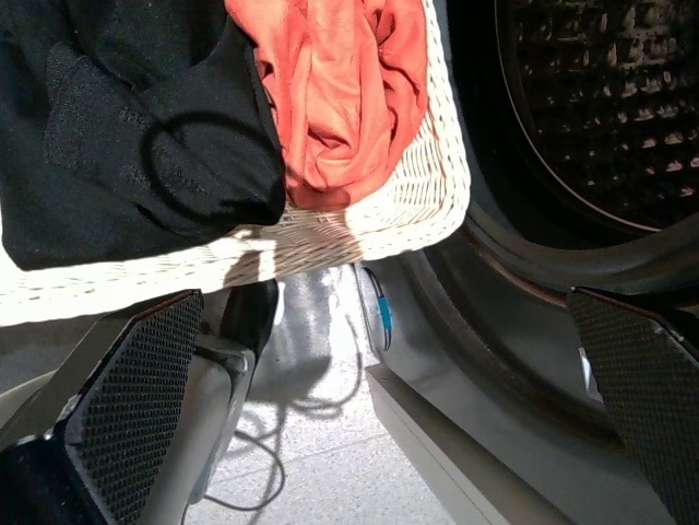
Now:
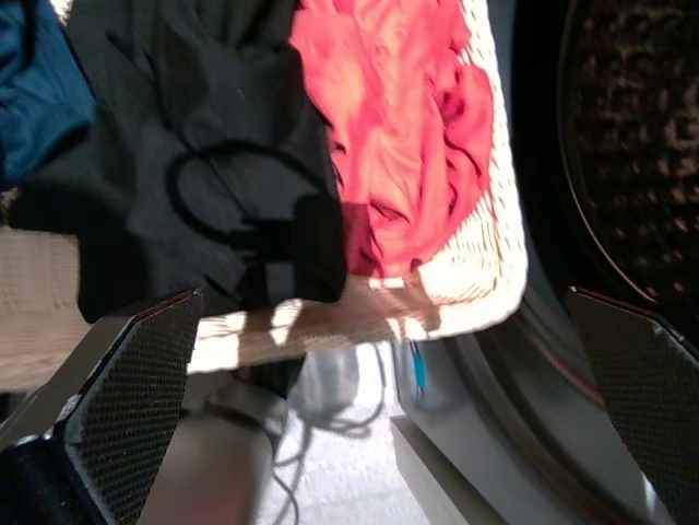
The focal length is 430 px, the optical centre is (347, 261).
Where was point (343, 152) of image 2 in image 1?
[272, 74]
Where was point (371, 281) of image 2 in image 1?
[318, 212]
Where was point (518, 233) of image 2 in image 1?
[459, 149]
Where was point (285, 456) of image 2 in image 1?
[264, 414]
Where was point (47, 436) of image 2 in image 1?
on the gripper
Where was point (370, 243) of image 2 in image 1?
[313, 172]
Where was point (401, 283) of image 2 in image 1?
[349, 213]
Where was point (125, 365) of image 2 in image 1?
on the gripper
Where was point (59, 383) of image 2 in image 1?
on the gripper
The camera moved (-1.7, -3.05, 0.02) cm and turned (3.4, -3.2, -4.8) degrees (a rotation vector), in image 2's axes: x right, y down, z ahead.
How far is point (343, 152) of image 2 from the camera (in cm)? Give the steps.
Match in image 1: (272, 74)
Lens distortion: small
Without the rotation = (272, 74) rotated by (-3.4, 3.2, 4.8) degrees = (312, 100)
Disparity in y = 100 - 152 = -52 px
Pixels from centre = 100 - 261 = -161 px
Depth = (focal length * move down - pixels from centre * move ahead) / disparity = (430 * (-3.05) - (-161) * 0.02) / (-52) = (-1311.5 - (-3.22)) / (-52) = -1308.28 / (-52) = 25.2 cm
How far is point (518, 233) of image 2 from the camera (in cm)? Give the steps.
Match in image 1: (459, 149)
Lens distortion: small
Without the rotation = (459, 149) rotated by (-3.4, 3.2, 4.8) degrees = (491, 185)
Disparity in y = 185 - 233 = -48 px
Pixels from centre = 185 - 261 = -76 px
Depth = (focal length * move down - pixels from centre * move ahead) / disparity = (430 * (-3.05) - (-76) * 0.02) / (-48) = (-1311.5 - (-1.52)) / (-48) = -1309.98 / (-48) = 27.3 cm
